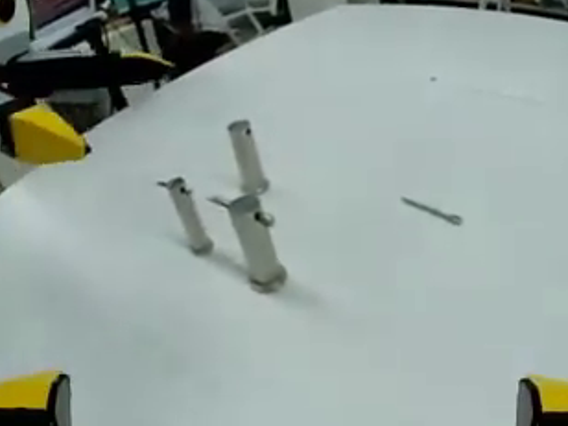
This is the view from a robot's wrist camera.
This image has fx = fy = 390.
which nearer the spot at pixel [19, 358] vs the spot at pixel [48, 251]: spot at pixel [19, 358]
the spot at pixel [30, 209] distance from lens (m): 0.426
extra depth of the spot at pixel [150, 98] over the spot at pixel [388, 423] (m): 0.487
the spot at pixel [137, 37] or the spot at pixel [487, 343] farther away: spot at pixel [137, 37]
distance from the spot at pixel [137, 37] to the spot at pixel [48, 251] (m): 1.928
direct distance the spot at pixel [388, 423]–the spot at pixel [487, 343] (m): 0.072
